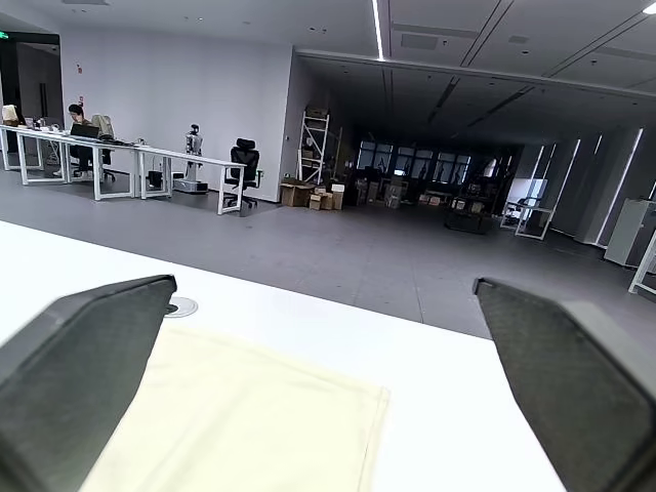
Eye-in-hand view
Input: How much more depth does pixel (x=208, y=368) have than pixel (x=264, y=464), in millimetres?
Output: 93 mm
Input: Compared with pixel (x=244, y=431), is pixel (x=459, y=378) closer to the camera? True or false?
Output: false
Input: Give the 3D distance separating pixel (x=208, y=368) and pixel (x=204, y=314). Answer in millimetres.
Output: 115 mm
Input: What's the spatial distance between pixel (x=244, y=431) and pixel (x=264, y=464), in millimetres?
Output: 37 mm
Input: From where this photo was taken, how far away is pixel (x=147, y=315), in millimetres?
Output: 85 mm
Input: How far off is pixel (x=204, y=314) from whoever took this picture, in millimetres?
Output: 430 mm
